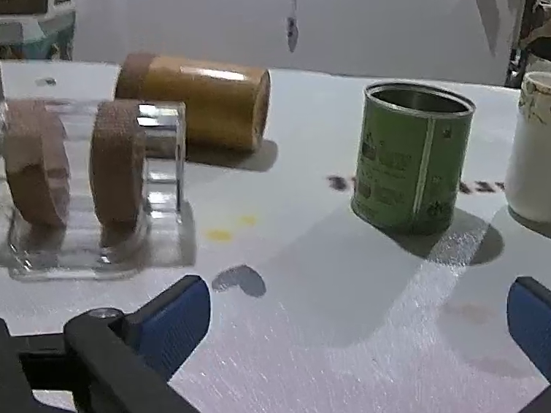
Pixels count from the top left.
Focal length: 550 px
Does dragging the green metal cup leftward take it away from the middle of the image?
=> no
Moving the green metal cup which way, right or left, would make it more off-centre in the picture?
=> right
